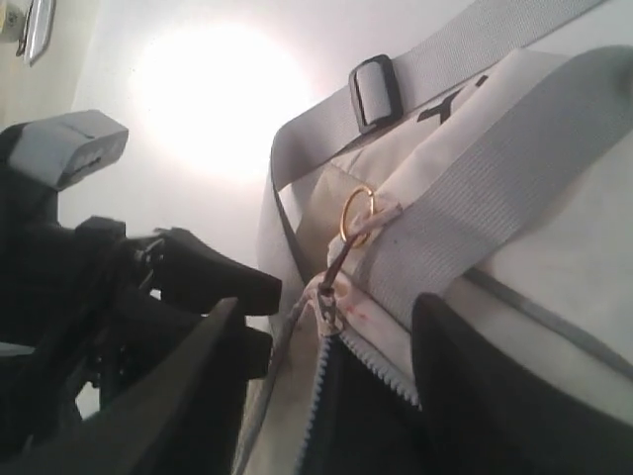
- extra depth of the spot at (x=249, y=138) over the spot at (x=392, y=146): 13.6 centimetres
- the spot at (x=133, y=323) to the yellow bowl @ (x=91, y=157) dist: Yellow bowl not visible
